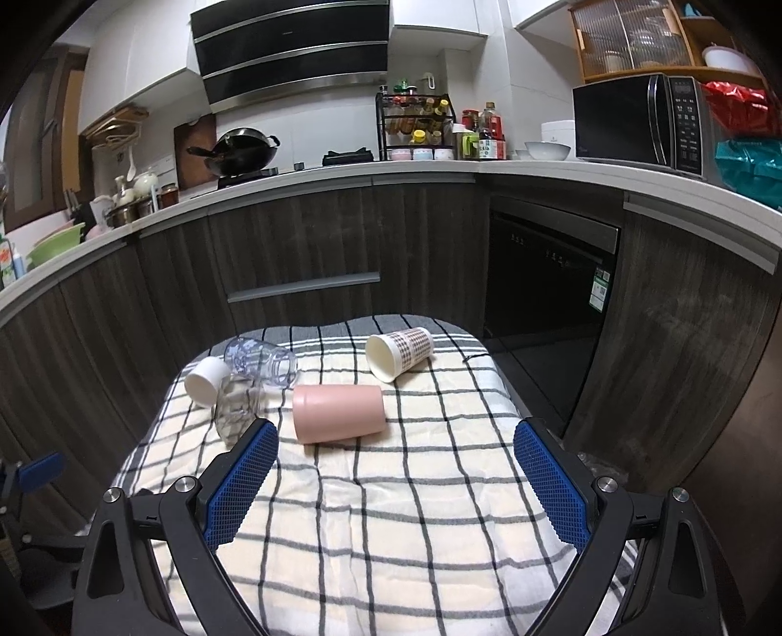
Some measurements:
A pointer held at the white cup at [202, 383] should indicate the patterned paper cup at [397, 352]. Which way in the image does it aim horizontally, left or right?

right

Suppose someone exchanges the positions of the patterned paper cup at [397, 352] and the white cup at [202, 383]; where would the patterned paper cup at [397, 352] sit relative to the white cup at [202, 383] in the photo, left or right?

left

